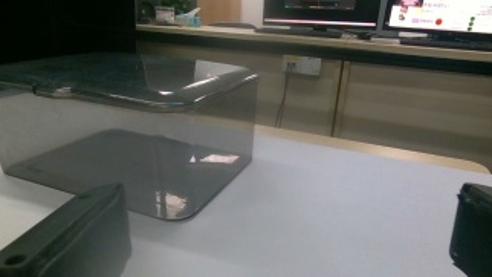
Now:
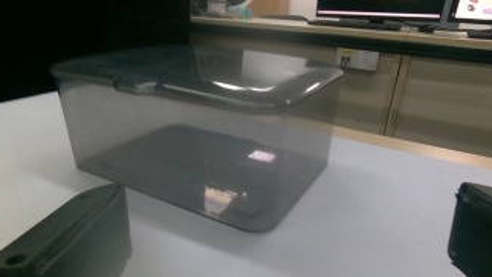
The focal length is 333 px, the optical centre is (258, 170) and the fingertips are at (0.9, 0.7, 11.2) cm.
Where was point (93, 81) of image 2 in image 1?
[13, 87]
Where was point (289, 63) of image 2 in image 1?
[209, 67]
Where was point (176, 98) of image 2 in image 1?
[92, 101]
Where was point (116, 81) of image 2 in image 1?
[35, 87]
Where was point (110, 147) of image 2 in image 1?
[36, 151]
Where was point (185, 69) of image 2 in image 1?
[104, 74]
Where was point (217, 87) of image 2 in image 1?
[130, 90]
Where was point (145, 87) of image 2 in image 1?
[63, 91]
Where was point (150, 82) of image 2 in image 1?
[67, 87]
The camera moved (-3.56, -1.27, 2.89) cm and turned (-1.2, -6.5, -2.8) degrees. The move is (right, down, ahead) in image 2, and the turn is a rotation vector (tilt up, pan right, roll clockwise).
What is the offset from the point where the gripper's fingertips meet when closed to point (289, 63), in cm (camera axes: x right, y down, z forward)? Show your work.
In image 1: (209, 67)
Lens distortion: small
Corrected for the turn = (209, 67) rotated by (1.2, 6.5, 2.8) degrees = (252, 59)
Parallax in x = 252 - 289 = -37 px
Pixels from centre = 252 - 258 = -6 px
Depth = (focal length * move right - pixels from centre * move ahead) / parallax = (333 * (-3.56) - (-6) * 2.89) / (-37) = (-1185.48 - (-17.34)) / (-37) = -1168.14 / (-37) = 31.6 cm
Right of the camera = (x - centre x) * depth / focal length = (289 - 258) * 31.6 / 333 = 2.9 cm
Down from the camera = (y - centre y) * depth / focal length = (63 - 170) * 31.6 / 333 = -10.2 cm
From the fingertips = (right, down, depth) - fingertips = (2.9, -10.2, 31.6) - (0.9, 0.7, 11.2) = (2.0, -10.9, 20.4) cm
Would closing now pinch that exact spot? no
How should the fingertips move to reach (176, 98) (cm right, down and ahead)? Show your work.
In image 1: (92, 101)
Lens distortion: small
Corrected for the turn = (92, 101) rotated by (1.2, 6.5, 2.8) degrees = (140, 90)
Parallax in x = 140 - 176 = -36 px
Pixels from centre = 140 - 258 = -118 px
Depth = (focal length * move right - pixels from centre * move ahead) / parallax = (333 * (-3.56) - (-118) * 2.89) / (-36) = (-1185.48 - (-341.02)) / (-36) = -844.46 / (-36) = 23.5 cm
Right of the camera = (x - centre x) * depth / focal length = (176 - 258) * 23.5 / 333 = -5.8 cm
Down from the camera = (y - centre y) * depth / focal length = (98 - 170) * 23.5 / 333 = -5.1 cm
From the fingertips = (right, down, depth) - fingertips = (-5.8, -5.1, 23.5) - (0.9, 0.7, 11.2) = (-6.7, -5.8, 12.3) cm
Would closing now pinch that exact spot? no
